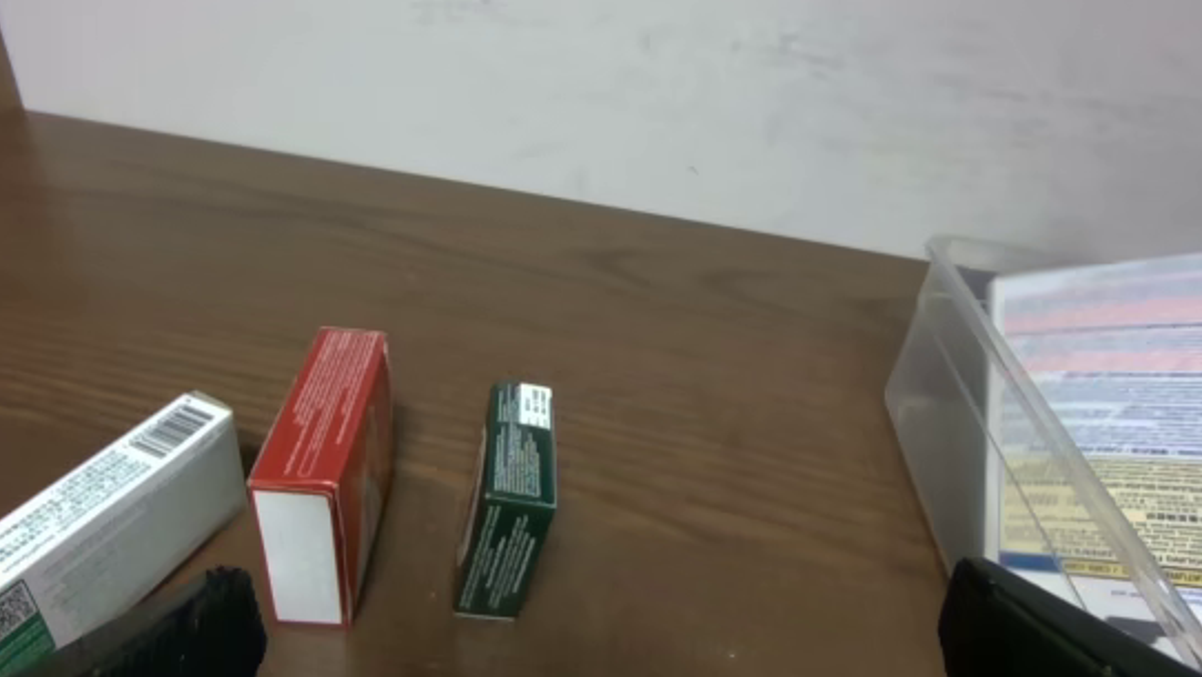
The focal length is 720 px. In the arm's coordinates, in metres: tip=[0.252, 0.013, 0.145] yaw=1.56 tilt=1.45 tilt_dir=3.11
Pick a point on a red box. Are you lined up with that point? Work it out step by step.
Red box: pixel (320, 480)
Where the gripper would land if it went straight down: below the image
Offset right in the image ≈ -0.069 m
Offset up in the image ≈ 0.101 m
Image right, in the arm's axes = (cos(yaw), sin(yaw)) = (cos(1.56), sin(1.56)) = (0.011, 1.000)
Image up, in the arm's axes = (-sin(yaw), cos(yaw)) = (-1.000, 0.011)
Move = offset right × image right + offset up × image up = -0.069 × (0.011, 1.000) + 0.101 × (-1.000, 0.011) = (-0.102, -0.068) m
Goal = tip + move = (0.252, 0.013) + (-0.102, -0.068) = (0.150, -0.055) m
Length of the move = √((-0.102)² + (-0.068)²) = 0.123 m
Lined up (within 0.02 m)? 0.123 ≥ 0.02, so no
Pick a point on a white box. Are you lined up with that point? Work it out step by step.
White box: pixel (63, 564)
Where the gripper would land if it went straight down: below the image
Offset right in the image ≈ -0.143 m
Offset up in the image ≈ 0.084 m
Image right, in the arm's axes = (cos(yaw), sin(yaw)) = (cos(1.56), sin(1.56)) = (0.011, 1.000)
Image up, in the arm's axes = (-sin(yaw), cos(yaw)) = (-1.000, 0.011)
Move = offset right × image right + offset up × image up = -0.143 × (0.011, 1.000) + 0.084 × (-1.000, 0.011) = (-0.086, -0.142) m
Goal = tip + move = (0.252, 0.013) + (-0.086, -0.142) = (0.166, -0.129) m
Length of the move = √((-0.086)² + (-0.142)²) = 0.166 m
Lined up (within 0.02 m)? 0.166 ≥ 0.02, so no
